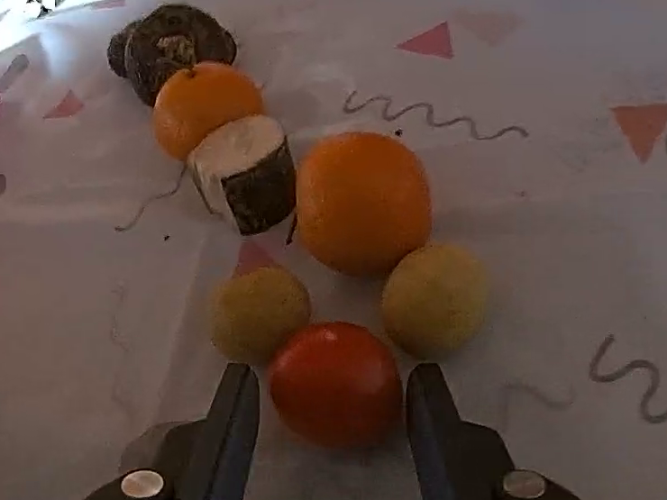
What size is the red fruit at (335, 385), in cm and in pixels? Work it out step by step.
Actual size ≈ 2.9 cm
Edge pixels: (269, 394), (399, 378)
Size in the image = √((399 - 269)² + (394 - 378)²) = 131 px
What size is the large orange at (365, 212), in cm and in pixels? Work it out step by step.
Actual size ≈ 3.8 cm
Edge pixels: (365, 131), (365, 277)
Size in the image = 277 - 131 = 146 px
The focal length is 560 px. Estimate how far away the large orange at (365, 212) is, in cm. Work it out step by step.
Distance = focal length × actual size / size in the image = 560 × 3.8 / 146 = 14.6 cm
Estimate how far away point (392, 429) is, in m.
0.124
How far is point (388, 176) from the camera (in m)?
0.137
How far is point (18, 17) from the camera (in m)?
0.393
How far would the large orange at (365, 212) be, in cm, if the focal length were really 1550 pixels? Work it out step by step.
Distance = focal length × actual size / size in the image = 1550 × 3.8 / 146 = 40.3 cm
